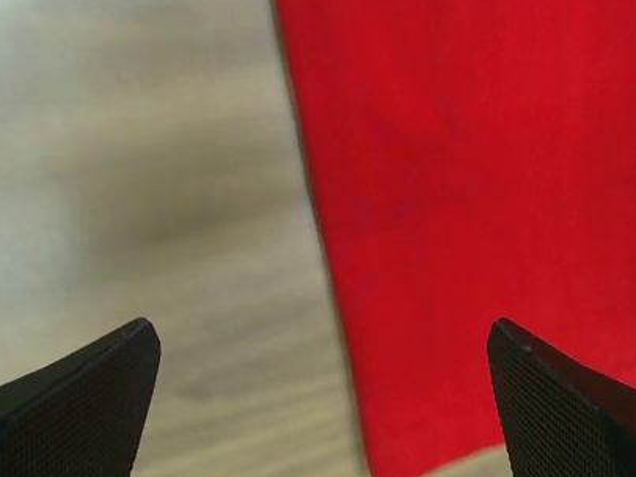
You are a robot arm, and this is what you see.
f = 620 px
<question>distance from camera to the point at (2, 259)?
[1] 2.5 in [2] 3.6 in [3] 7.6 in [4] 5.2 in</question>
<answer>3</answer>
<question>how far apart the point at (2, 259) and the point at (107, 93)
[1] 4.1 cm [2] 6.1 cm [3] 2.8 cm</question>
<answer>2</answer>
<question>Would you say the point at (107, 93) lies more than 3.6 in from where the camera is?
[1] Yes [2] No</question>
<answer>1</answer>
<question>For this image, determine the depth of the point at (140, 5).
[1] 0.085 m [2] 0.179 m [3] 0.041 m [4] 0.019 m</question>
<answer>2</answer>
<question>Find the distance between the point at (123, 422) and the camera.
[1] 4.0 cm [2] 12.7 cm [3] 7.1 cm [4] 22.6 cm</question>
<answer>2</answer>
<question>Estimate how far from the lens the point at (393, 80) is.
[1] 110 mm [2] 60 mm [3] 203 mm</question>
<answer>3</answer>
